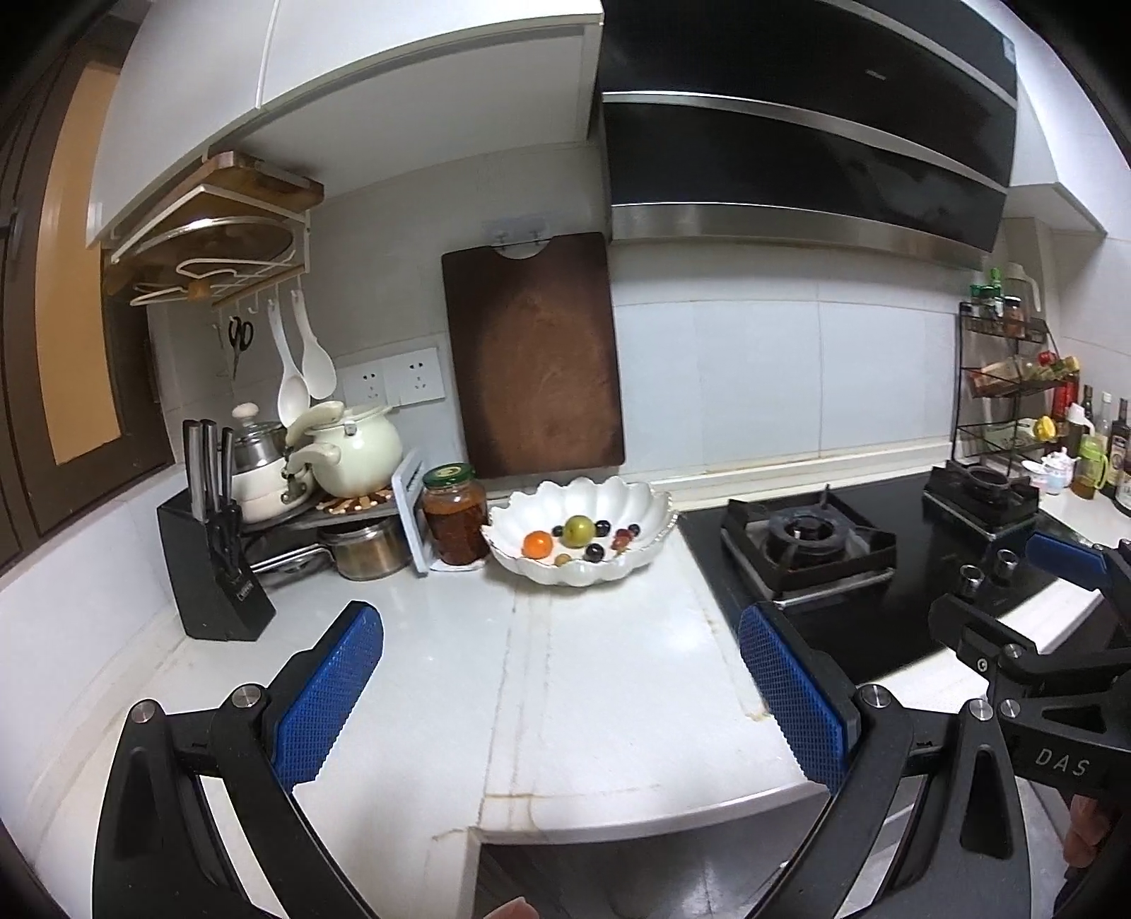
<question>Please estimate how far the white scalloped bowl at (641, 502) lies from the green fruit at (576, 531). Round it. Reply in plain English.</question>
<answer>5 inches</answer>
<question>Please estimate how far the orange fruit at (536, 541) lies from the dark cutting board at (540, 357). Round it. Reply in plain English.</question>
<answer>11 inches</answer>
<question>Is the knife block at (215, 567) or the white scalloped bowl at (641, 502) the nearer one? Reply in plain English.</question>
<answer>The knife block is nearer.</answer>
